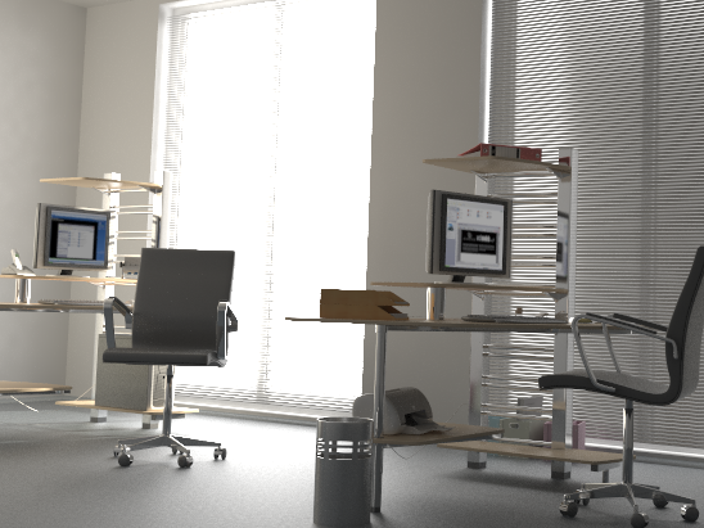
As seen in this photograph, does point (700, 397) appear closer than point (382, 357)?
No

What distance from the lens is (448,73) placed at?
6.85 meters

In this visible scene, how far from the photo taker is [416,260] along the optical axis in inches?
273

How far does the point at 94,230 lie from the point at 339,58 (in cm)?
191

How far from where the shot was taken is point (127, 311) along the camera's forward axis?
19.3 feet

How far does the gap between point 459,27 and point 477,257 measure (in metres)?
2.14

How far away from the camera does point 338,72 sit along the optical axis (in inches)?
300

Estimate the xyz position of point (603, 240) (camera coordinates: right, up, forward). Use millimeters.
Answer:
(1396, 127, 6242)

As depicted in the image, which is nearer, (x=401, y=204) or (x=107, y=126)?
(x=401, y=204)

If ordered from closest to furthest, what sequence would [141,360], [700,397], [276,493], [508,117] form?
[276,493]
[141,360]
[700,397]
[508,117]

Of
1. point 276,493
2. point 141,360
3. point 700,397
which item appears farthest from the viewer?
point 700,397

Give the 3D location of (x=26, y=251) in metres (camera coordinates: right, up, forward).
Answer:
(-2.36, 0.10, 8.59)

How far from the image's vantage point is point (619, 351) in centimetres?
615

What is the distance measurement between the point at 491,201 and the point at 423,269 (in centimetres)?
169

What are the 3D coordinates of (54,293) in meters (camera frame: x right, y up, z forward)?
(-2.20, -0.21, 8.79)

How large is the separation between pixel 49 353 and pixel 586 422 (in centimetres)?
433

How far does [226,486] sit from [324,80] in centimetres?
351

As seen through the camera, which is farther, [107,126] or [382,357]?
[107,126]

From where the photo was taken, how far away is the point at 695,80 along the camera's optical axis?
5.94 meters

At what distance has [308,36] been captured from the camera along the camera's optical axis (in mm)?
7676

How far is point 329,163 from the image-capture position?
25.1 feet

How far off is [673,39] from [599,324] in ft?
6.27

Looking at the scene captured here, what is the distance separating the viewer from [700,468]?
5.74 m
